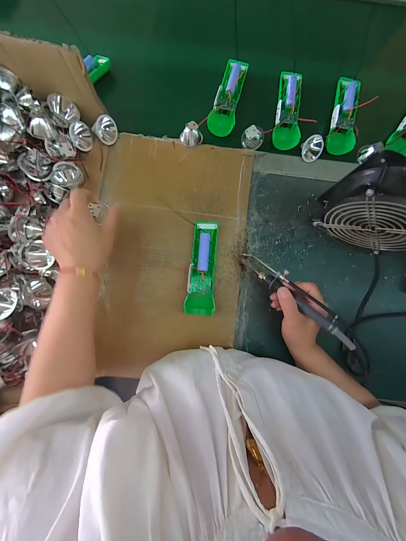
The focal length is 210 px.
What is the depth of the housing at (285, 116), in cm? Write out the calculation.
Edges: (288, 72), (286, 151)
Real size: about 15.4 cm
Size in pixels = sqrt((288 - 286)^2 + (151 - 72)^2) = 79 px
Distance = focal length * real size / size in pixels = 210 * 15.4 / 79 = 40.9 cm
